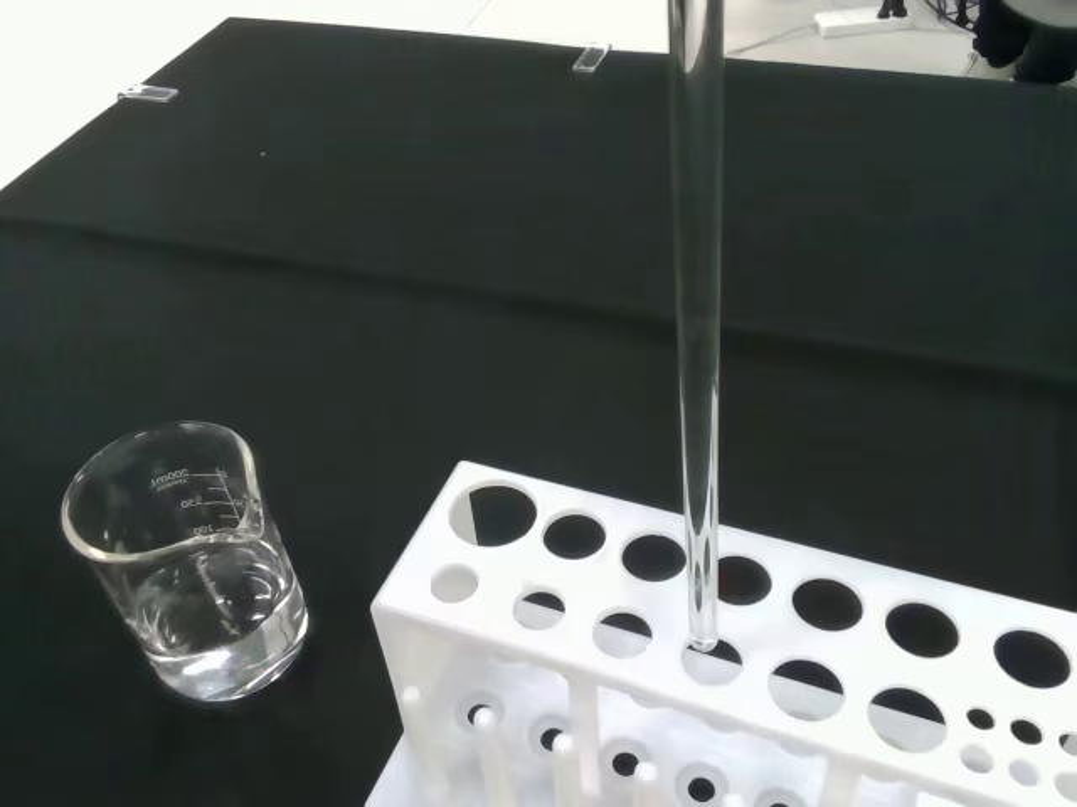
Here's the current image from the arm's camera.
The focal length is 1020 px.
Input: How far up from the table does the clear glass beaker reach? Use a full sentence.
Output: In this pose, the height of the clear glass beaker is 9.6 cm.
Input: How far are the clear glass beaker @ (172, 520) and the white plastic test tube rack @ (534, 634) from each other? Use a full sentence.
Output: The Euclidean distance from the clear glass beaker @ (172, 520) to the white plastic test tube rack @ (534, 634) measures 18.1 cm.
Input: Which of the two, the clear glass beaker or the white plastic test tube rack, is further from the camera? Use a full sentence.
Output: From the camera's viewpoint, the farther of the clear glass beaker and the white plastic test tube rack is the clear glass beaker.
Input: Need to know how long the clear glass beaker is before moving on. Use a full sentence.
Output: From one end to the other, the clear glass beaker is roughly 11.4 cm.
